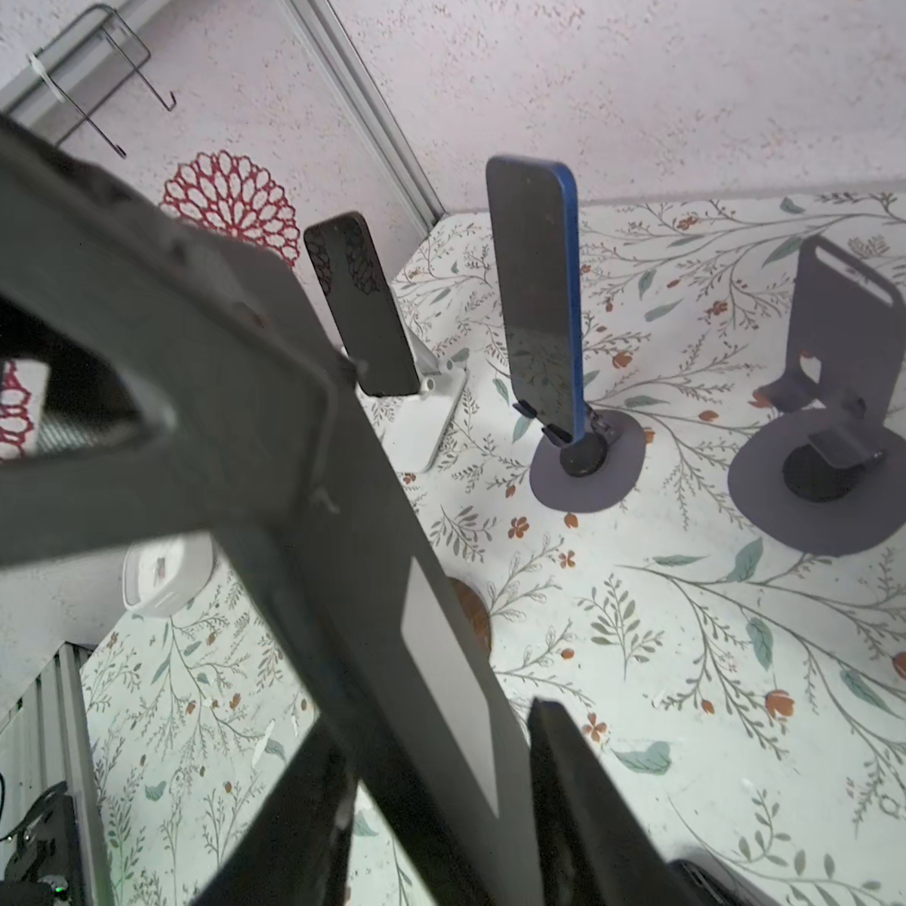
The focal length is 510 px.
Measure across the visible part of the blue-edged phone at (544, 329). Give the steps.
Real span ≈ 15.1 cm
Endpoints: (528, 158), (555, 440)
Span in pixels = √((555 - 528)² + (440 - 158)²) = 283 px
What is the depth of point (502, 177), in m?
0.259
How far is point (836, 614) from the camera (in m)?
0.243
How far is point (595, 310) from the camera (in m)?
0.450
